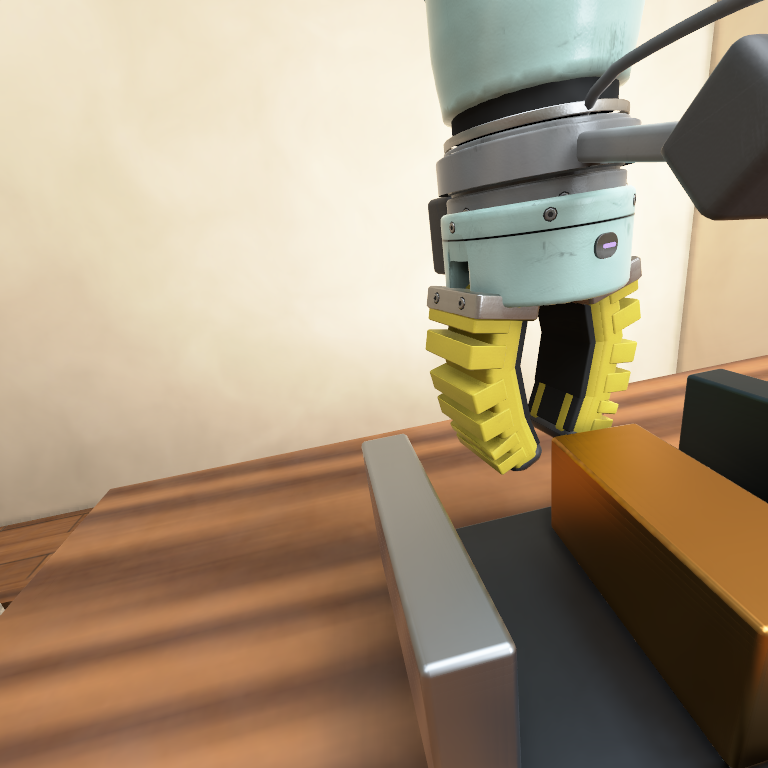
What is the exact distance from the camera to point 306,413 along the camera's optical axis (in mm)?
1764

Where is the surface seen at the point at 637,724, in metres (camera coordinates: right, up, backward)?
(0.074, -0.099, -0.115)

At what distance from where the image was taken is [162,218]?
144.2 cm

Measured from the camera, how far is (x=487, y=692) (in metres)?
0.08

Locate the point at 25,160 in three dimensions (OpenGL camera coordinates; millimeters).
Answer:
(-1200, 748, -1325)

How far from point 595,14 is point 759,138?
7.2 centimetres

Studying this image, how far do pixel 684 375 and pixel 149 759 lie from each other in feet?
1.53

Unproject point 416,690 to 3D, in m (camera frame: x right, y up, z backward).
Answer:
(0.008, -0.074, -0.096)

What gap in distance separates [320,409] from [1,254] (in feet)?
4.14

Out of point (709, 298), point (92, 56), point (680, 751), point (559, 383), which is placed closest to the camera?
point (680, 751)

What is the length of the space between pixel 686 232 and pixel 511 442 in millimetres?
2229

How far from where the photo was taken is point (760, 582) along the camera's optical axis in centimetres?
9.7

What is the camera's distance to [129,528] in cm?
27.2

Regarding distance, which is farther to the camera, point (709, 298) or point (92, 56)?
point (709, 298)

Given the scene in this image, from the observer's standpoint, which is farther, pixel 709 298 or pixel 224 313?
pixel 709 298

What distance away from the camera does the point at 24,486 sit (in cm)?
165.4

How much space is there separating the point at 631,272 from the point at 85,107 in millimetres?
1805

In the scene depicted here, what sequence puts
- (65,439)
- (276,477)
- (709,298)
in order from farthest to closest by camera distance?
(709,298), (65,439), (276,477)

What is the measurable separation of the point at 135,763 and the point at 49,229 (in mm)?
1797

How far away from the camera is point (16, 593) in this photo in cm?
86.1

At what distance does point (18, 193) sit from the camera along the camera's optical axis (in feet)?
4.42

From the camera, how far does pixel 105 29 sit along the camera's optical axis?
1.26m
